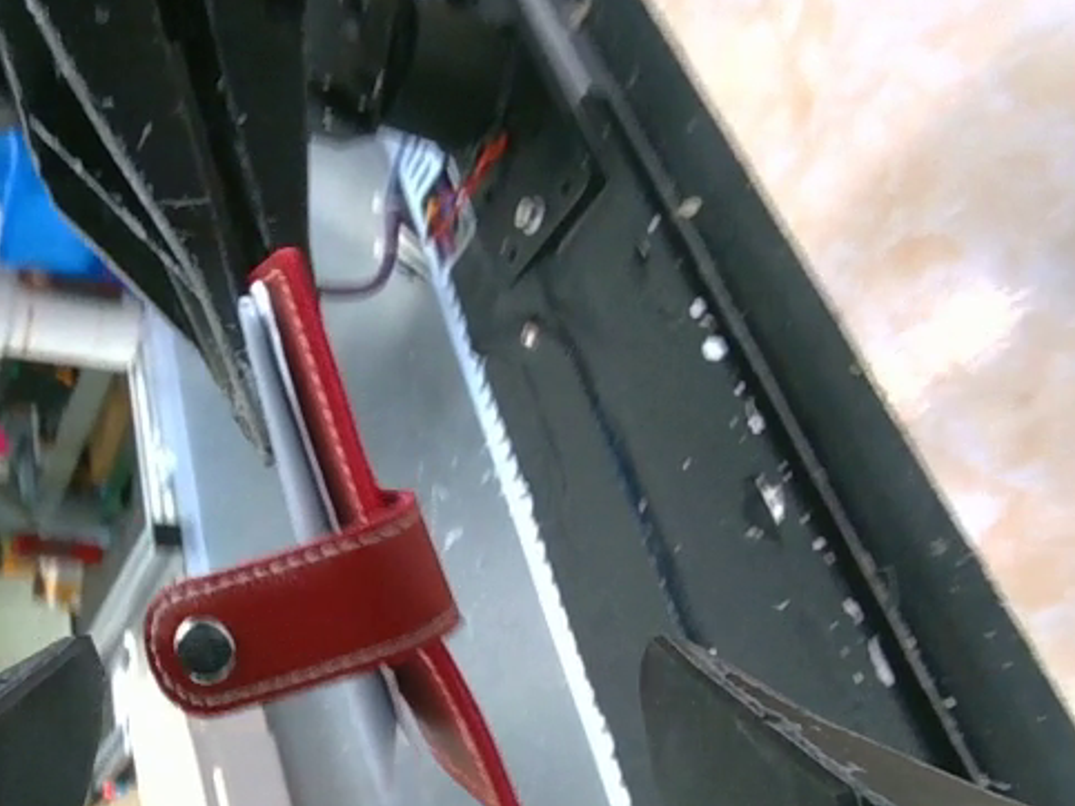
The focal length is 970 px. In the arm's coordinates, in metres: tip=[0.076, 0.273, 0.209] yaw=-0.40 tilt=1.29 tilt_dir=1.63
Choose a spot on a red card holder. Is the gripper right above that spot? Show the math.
Red card holder: pixel (328, 613)
Spot straight below the gripper: (371, 653)
Offset right in the image ≈ 0.005 m (measured in the arm's xy plane; from this camera angle, the point appears left of the landing spot)
Offset up in the image ≈ 0.005 m
Image right, in the arm's axes = (cos(yaw), sin(yaw)) = (cos(-0.40), sin(-0.40)) = (0.921, -0.389)
Image up, in the arm's axes = (-sin(yaw), cos(yaw)) = (0.389, 0.921)
Move = offset right × image right + offset up × image up = 0.005 × (0.921, -0.389) + 0.005 × (0.389, 0.921) = (0.007, 0.003) m
Target = tip + move = (0.076, 0.273) + (0.007, 0.003) = (0.083, 0.276) m
Distance to move = √(0.007² + 0.003²) = 0.008 m
Lined up (within 0.02 m)? 0.008 < 0.02, so yes
